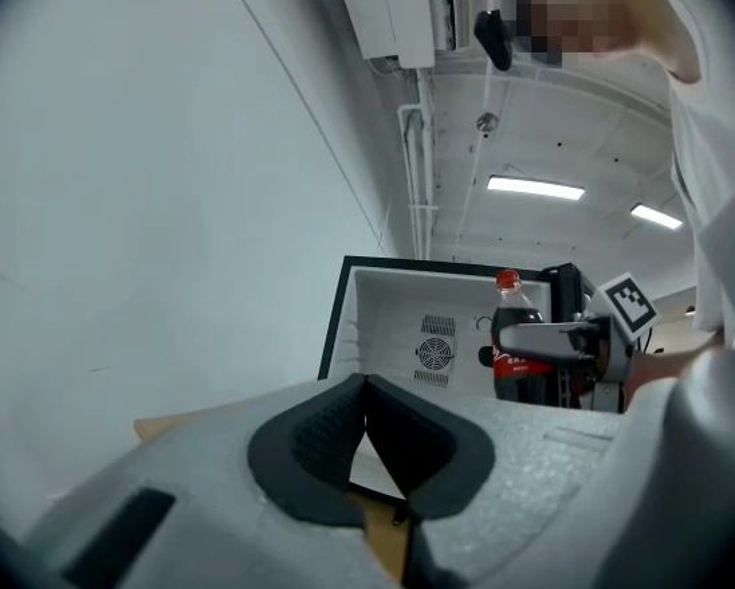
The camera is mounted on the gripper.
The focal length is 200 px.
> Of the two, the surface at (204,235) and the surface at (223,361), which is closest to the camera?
The surface at (204,235).
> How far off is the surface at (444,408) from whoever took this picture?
Approx. 2.9 inches.
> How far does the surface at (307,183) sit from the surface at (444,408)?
Approx. 47.1 inches.
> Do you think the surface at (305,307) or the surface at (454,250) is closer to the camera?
The surface at (305,307).
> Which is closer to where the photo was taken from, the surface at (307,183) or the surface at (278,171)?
The surface at (278,171).
